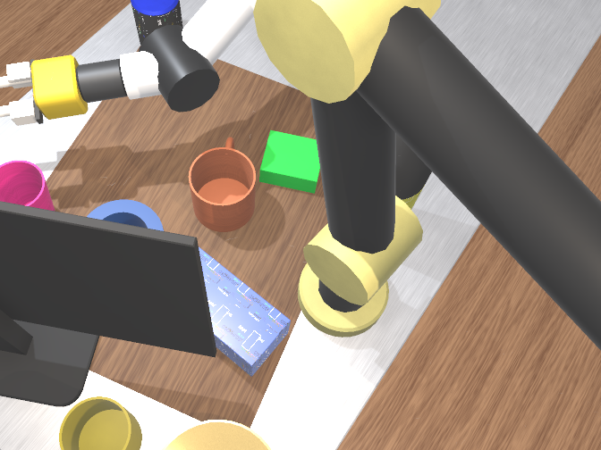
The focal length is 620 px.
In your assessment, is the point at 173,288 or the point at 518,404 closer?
the point at 173,288

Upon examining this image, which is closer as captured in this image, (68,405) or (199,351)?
(199,351)

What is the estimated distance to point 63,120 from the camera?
0.964 m

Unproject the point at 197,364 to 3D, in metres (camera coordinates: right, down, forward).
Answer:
(-0.138, 0.186, 0.820)

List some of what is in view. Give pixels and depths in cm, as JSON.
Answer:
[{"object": "mug", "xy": [223, 186], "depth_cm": 93.2}, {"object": "box", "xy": [291, 162], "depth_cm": 92.0}, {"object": "monitor", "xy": [36, 282], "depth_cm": 58.2}, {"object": "cup", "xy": [19, 185], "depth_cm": 86.0}]

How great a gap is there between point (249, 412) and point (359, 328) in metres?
0.182

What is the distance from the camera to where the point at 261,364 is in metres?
0.824

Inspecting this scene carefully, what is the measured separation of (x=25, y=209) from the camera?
0.437 m

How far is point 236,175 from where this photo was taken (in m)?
0.924

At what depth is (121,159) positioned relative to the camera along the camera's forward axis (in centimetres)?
94.2

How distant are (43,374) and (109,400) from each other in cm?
13.4

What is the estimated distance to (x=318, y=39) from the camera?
417 mm

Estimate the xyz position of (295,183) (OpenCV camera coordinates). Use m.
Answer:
(-0.008, -0.062, 0.927)

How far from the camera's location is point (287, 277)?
883 millimetres

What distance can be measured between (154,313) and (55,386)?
0.267 metres

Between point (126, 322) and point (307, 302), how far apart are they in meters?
0.260

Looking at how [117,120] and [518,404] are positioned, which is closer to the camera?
[117,120]

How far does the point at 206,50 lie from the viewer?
791 mm
